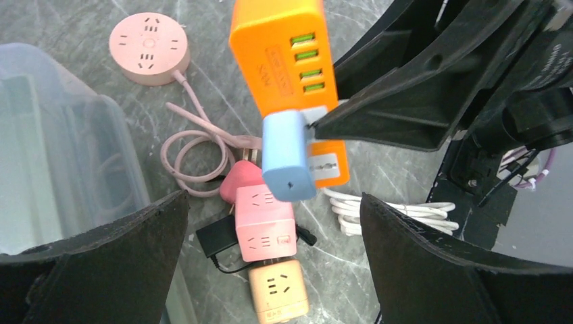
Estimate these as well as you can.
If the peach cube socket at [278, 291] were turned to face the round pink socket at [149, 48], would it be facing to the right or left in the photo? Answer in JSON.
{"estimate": "left"}
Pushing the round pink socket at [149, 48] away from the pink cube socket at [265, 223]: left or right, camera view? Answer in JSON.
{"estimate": "left"}
